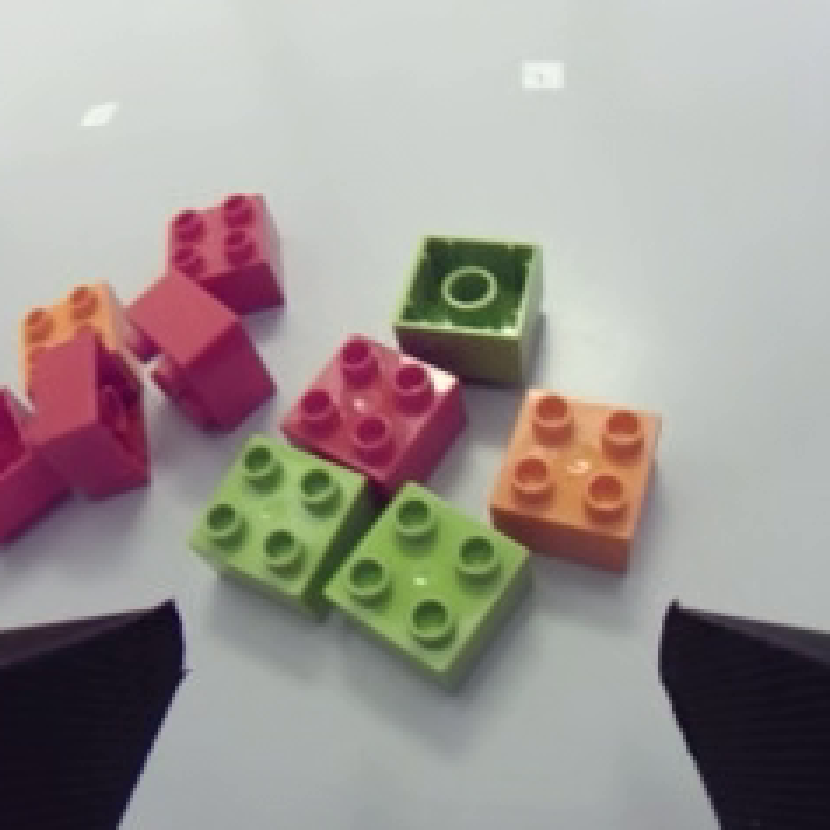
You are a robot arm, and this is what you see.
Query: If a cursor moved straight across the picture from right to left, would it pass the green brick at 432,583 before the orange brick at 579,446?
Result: no
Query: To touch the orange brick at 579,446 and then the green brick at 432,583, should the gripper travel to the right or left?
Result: left
